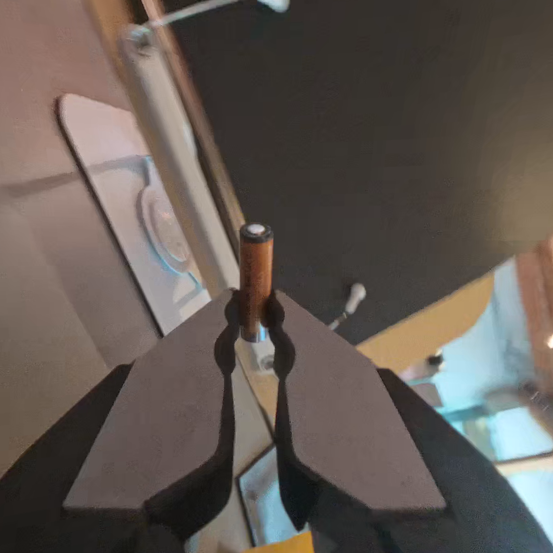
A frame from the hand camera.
The camera is separated from pixel 335,206 by 28 centimeters.
Pixel 249,35 is more remote from the camera than pixel 51,502 by 19 centimeters.
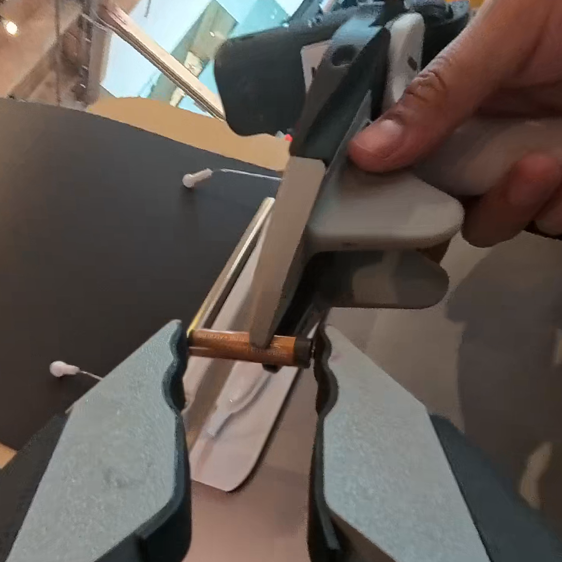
The camera is separated from pixel 344,410 by 9 centimeters.
Pixel 237,525 is more remote from the camera than pixel 460,13 by 5 centimeters.
